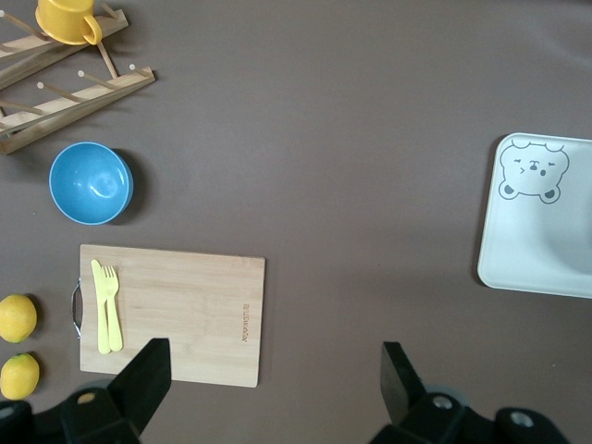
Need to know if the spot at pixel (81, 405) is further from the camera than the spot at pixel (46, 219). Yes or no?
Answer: No.
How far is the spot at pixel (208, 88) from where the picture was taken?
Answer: Approximately 61.1 cm.
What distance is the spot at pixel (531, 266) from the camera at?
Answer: Approximately 61.8 cm.
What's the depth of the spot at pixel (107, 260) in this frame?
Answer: Approximately 63.6 cm.
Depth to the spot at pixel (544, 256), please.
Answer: Approximately 61.6 cm.
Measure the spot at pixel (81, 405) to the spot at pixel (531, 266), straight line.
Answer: Approximately 69.7 cm.
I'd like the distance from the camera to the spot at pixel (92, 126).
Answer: Approximately 62.5 cm.
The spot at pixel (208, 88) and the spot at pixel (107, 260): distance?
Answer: Approximately 35.1 cm.
